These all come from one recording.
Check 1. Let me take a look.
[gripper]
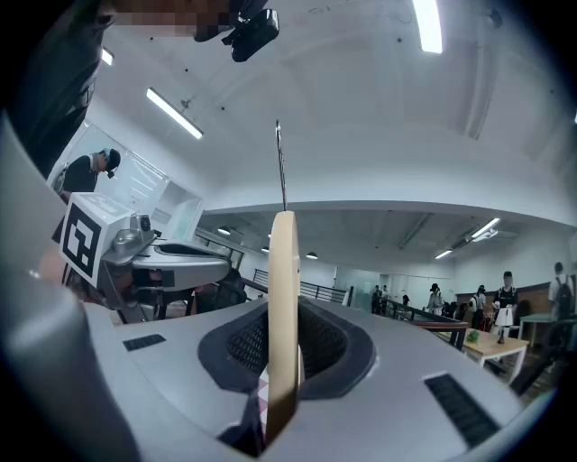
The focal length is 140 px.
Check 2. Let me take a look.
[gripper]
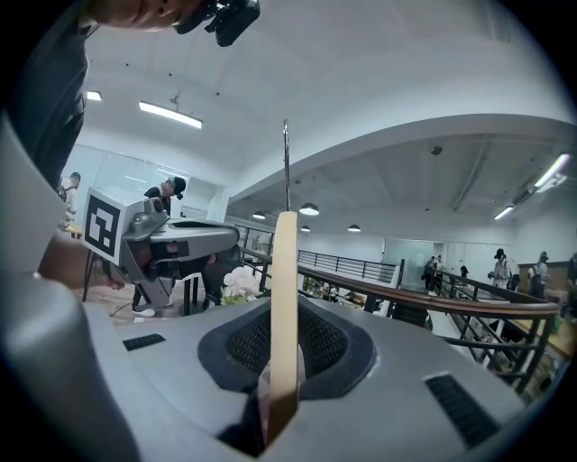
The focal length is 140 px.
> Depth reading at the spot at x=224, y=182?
320 centimetres.
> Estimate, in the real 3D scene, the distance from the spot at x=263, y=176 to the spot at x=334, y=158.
122 centimetres.
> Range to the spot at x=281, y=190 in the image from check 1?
206 centimetres.
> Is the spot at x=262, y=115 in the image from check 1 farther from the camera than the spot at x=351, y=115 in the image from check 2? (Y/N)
Y.
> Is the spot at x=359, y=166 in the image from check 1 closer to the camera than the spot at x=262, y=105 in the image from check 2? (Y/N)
Y.
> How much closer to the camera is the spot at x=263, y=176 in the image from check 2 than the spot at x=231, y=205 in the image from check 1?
48 centimetres.
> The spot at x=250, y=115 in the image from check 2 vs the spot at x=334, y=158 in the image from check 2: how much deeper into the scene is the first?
97 centimetres.
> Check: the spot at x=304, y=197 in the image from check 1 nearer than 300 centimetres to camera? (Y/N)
Y.
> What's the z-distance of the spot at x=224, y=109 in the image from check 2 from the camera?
211 centimetres.
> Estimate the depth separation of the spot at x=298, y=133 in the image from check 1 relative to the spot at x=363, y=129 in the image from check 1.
63 centimetres.
